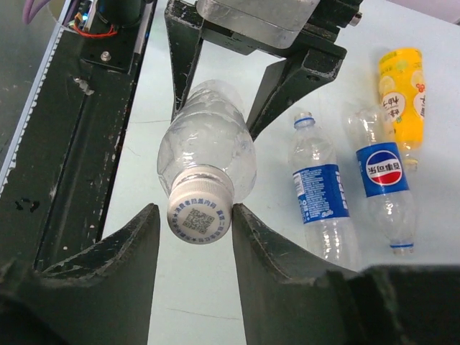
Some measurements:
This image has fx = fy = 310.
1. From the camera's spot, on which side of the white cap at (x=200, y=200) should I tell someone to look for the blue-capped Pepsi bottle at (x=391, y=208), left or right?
right
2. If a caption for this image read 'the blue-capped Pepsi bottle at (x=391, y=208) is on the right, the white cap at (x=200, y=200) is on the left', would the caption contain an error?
no
